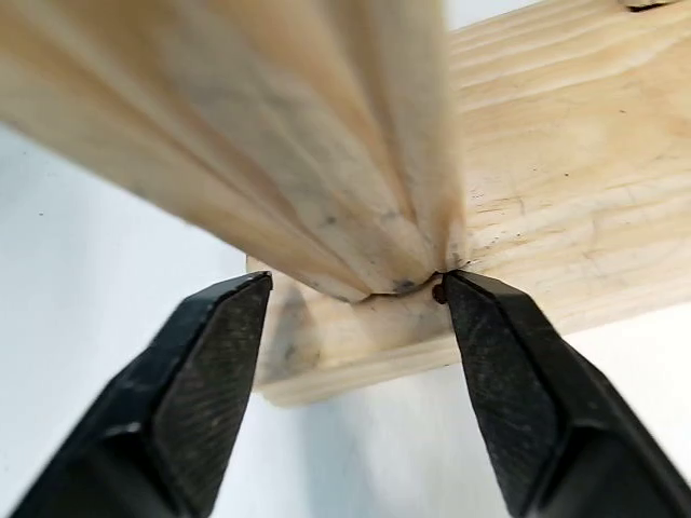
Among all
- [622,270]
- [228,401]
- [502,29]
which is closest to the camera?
[228,401]

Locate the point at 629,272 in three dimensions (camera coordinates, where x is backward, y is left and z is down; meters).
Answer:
(-0.095, -0.081, 0.001)

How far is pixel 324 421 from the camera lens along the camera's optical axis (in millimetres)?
113

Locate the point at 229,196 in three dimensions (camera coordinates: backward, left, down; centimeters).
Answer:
(-5.9, 2.2, -1.3)

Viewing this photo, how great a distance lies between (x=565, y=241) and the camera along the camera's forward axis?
0.101 metres

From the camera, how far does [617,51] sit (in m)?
0.129

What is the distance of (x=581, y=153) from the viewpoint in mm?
112

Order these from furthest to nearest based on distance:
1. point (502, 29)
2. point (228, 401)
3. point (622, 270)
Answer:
point (502, 29)
point (622, 270)
point (228, 401)

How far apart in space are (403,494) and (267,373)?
2.20 inches

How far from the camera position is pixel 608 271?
96mm

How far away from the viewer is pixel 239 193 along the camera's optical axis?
58 millimetres

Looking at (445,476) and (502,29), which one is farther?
(502,29)

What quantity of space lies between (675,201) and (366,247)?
9.9cm

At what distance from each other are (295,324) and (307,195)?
0.062m

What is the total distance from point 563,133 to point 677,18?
0.086 m

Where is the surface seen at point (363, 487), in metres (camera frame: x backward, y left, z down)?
(-0.103, -0.004, 0.068)

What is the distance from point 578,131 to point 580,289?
6.1cm

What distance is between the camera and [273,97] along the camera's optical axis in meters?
0.048

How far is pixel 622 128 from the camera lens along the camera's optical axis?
4.46 inches

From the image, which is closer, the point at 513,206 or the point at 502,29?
the point at 513,206

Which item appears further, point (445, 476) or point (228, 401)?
point (445, 476)

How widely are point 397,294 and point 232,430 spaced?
0.061 metres

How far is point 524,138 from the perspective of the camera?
120 mm
